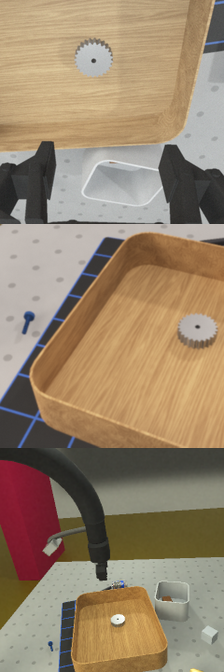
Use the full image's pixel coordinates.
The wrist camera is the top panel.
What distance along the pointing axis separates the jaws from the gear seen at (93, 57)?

173 millimetres along the approach axis.

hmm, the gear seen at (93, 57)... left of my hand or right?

Left!

